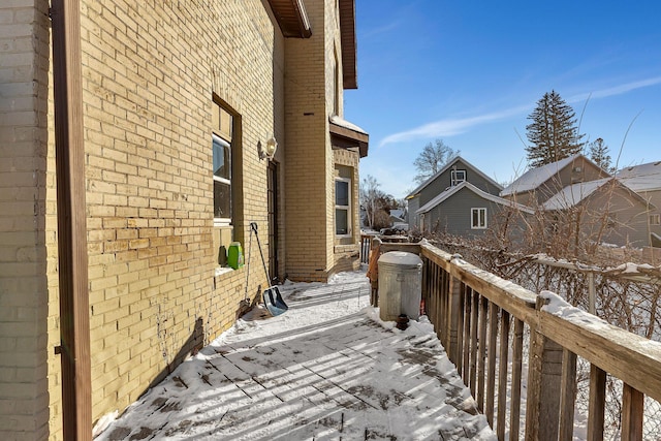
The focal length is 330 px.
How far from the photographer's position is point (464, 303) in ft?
9.95

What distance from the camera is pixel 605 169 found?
435cm

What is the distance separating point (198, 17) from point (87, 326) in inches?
128

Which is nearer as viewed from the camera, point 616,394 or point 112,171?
point 112,171

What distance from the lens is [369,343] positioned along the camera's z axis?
3760mm

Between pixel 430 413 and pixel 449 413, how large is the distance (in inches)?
5.5

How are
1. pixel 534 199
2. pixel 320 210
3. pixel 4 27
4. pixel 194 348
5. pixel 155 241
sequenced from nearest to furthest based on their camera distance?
pixel 4 27, pixel 155 241, pixel 194 348, pixel 534 199, pixel 320 210

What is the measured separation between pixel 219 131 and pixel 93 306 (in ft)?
9.10

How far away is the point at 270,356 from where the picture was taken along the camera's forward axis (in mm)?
3404

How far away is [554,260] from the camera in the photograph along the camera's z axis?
3.32 m

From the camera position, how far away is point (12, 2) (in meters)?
1.75

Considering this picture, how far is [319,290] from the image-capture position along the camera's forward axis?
6656mm

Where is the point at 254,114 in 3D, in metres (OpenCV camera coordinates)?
(-1.24, -1.73, 5.44)

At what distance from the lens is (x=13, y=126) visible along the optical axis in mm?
1760

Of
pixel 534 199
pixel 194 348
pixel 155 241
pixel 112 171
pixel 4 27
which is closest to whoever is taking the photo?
pixel 4 27

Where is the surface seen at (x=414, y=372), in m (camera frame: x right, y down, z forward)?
(0.76, 1.37, 3.02)

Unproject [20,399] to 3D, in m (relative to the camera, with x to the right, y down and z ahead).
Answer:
(-1.63, 0.94, 1.75)

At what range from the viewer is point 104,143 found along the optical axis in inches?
88.0

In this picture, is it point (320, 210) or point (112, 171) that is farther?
point (320, 210)

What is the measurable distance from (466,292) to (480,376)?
2.30 ft

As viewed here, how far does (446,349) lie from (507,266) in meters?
1.74

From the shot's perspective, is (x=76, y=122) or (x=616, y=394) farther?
(x=616, y=394)

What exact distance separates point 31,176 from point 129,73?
1.13m
